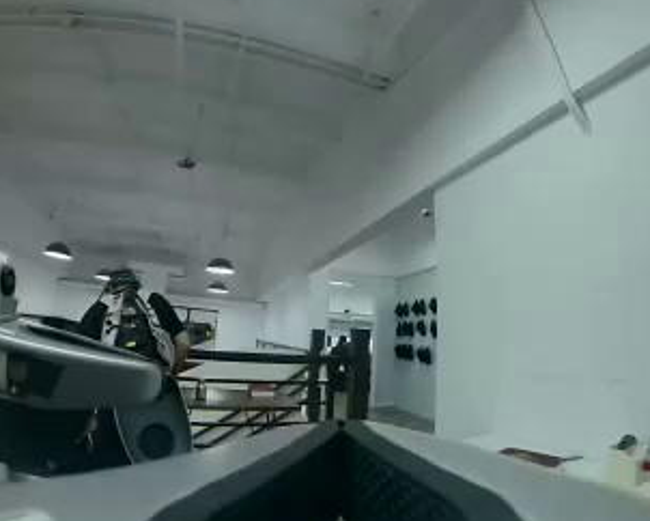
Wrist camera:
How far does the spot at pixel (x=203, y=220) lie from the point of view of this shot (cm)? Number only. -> 558.9
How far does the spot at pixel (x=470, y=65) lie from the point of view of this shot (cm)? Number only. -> 163.2
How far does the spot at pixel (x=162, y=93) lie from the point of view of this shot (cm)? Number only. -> 302.6
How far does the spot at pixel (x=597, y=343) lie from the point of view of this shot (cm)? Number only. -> 87.8
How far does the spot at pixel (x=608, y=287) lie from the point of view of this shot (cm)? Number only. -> 87.3
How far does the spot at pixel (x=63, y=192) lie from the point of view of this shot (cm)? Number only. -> 492.6
